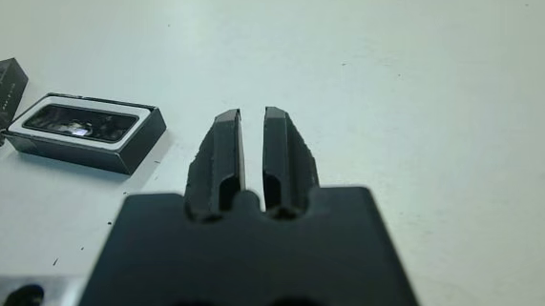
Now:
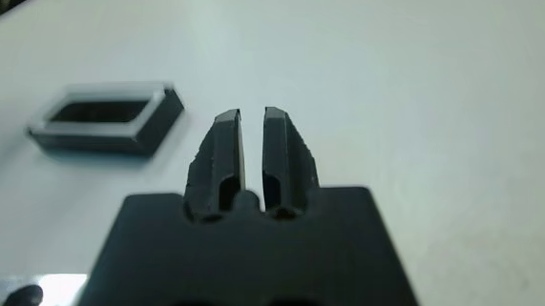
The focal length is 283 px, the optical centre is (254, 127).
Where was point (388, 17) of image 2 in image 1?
[357, 68]
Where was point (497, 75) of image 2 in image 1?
[437, 137]
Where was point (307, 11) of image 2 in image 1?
[288, 49]
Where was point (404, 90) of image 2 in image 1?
[362, 139]
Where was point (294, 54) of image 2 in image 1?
[273, 89]
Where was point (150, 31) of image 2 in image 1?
[134, 39]
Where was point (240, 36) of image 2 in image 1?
[224, 62]
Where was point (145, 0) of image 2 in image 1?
[131, 4]
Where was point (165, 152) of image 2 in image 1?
[145, 169]
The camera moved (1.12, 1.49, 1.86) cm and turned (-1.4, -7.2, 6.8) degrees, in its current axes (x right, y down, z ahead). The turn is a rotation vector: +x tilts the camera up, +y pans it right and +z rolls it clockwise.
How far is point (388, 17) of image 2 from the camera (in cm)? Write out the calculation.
Same point in image 1: (357, 68)
Lens distortion: small
With the camera's turn undone = (357, 68) rotated by (1.4, 7.2, -6.8) degrees = (391, 43)
Shift in y = 43 - 17 = 26 px
Pixels from centre = 43 - 127 = -84 px
Depth = (focal length × move down - pixels from centre × move ahead) / shift = (283 × 1.49 - (-84) × 1.86) / 26 = (421.67 - (-156.24)) / 26 = 577.91 / 26 = 22.2 cm
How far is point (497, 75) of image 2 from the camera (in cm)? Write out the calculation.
Same point in image 1: (437, 137)
Lens distortion: small
With the camera's turn undone = (437, 137) rotated by (1.4, 7.2, -6.8) degrees = (492, 105)
Shift in y = 105 - 75 = 30 px
Pixels from centre = 105 - 127 = -22 px
Depth = (focal length × move down - pixels from centre × move ahead) / shift = (283 × 1.49 - (-22) × 1.86) / 30 = (421.67 - (-40.92)) / 30 = 462.59 / 30 = 15.4 cm
